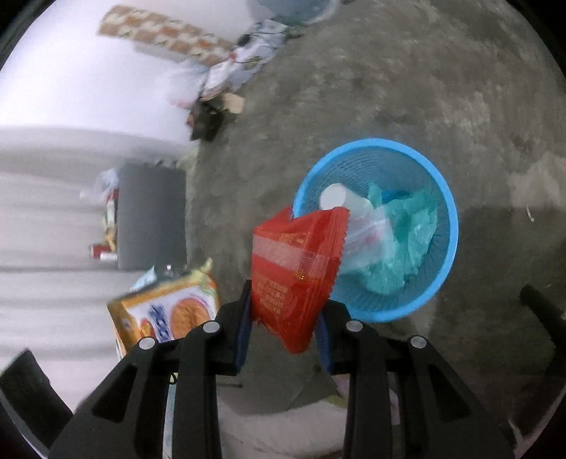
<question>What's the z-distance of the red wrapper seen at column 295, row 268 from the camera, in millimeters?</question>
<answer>89mm</answer>
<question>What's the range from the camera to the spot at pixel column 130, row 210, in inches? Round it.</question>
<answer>36in</answer>
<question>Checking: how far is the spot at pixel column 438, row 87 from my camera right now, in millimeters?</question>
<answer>318mm</answer>
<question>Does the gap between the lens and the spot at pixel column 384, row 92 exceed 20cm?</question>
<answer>Yep</answer>
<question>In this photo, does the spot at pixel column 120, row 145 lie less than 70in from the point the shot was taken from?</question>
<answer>Yep</answer>
